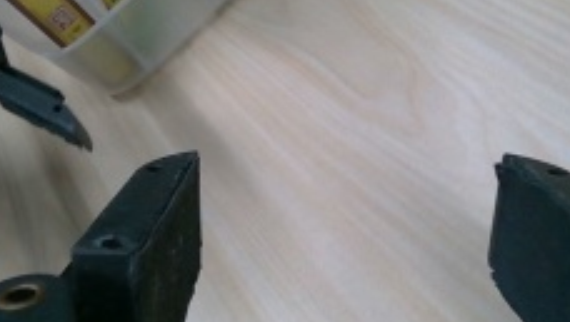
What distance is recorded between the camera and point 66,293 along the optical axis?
0.220ft

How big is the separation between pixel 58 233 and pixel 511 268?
0.25 m

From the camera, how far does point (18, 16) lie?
0.932ft

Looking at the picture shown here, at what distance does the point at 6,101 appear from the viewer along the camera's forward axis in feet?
0.66

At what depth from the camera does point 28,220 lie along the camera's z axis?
30.2cm

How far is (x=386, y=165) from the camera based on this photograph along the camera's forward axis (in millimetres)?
222

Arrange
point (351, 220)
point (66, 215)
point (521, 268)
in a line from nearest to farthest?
point (521, 268), point (351, 220), point (66, 215)

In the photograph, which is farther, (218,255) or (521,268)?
(218,255)

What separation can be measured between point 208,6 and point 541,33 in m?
0.17

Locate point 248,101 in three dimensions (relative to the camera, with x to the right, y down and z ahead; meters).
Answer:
(-0.018, -0.030, 0.274)

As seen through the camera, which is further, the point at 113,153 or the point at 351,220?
the point at 113,153

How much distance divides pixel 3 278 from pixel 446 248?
0.744ft

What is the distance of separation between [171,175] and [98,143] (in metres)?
0.23

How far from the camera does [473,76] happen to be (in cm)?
22.5

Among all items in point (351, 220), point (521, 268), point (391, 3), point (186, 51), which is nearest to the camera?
point (521, 268)

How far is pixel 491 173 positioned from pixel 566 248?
0.422ft

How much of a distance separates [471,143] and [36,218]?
230 millimetres

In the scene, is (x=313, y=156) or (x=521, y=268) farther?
(x=313, y=156)

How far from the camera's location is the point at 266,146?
0.836ft

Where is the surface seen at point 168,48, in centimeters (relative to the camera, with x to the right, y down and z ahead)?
(-6.5, -6.3, 30.6)

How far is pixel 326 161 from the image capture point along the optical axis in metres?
0.24

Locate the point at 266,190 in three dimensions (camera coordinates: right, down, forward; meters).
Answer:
(-0.008, 0.013, 0.242)

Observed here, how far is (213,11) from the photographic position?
0.31 meters
